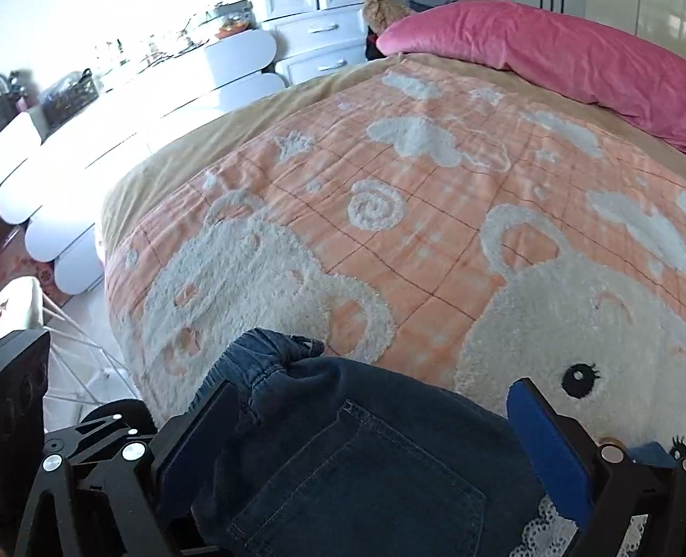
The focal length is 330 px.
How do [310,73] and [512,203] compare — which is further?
[310,73]

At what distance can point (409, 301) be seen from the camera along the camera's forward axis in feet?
0.807

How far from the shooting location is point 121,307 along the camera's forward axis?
29.5 cm

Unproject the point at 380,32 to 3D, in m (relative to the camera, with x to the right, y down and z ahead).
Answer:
(0.146, -1.137, 1.217)

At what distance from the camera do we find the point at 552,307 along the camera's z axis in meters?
0.223

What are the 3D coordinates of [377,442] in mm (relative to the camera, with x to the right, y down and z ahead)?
(17, 84, 155)

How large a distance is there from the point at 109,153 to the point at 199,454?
1234mm

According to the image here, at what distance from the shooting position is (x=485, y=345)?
213 millimetres

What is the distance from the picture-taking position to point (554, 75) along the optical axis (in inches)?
19.42

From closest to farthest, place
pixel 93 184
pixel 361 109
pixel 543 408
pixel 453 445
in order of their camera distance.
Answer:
pixel 543 408 → pixel 453 445 → pixel 361 109 → pixel 93 184

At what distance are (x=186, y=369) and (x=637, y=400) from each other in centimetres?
35.0

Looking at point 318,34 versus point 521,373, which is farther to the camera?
point 318,34

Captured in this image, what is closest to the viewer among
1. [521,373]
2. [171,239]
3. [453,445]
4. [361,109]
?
[453,445]

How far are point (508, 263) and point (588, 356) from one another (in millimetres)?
103

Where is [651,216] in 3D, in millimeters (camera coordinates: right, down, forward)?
(363, -80, 263)

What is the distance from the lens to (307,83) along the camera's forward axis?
629mm

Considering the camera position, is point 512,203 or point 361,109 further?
point 361,109

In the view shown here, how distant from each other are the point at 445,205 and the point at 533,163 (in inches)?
5.98

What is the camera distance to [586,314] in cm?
21.2

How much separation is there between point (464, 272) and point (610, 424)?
0.551 ft

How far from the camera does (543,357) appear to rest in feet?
0.653

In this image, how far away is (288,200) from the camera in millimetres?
344

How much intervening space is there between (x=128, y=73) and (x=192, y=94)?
1.153ft
